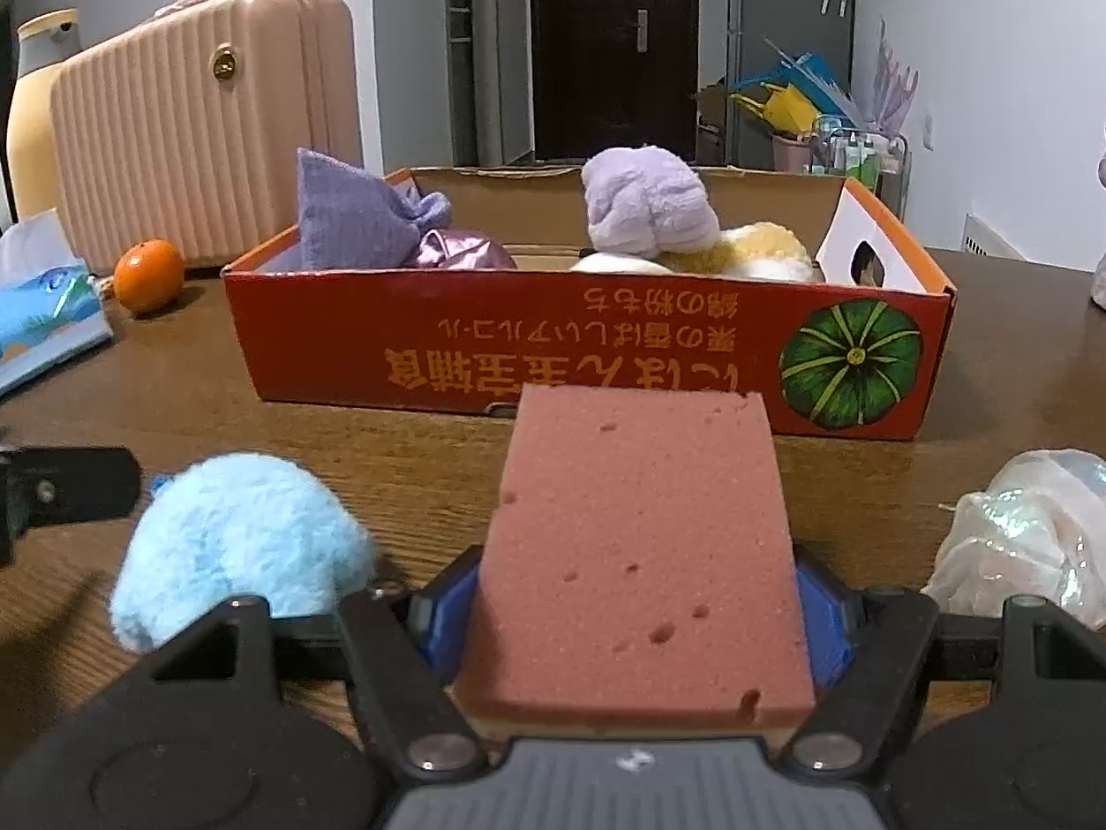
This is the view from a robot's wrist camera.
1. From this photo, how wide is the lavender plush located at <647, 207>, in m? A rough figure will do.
around 0.05 m
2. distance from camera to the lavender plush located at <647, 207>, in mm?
around 274 mm
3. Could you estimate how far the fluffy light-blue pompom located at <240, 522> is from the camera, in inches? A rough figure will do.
around 7 in
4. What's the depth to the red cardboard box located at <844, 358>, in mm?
around 250 mm
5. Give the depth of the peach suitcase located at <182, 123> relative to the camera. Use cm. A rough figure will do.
around 39 cm
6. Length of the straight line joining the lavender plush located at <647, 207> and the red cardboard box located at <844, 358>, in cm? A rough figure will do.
around 10 cm
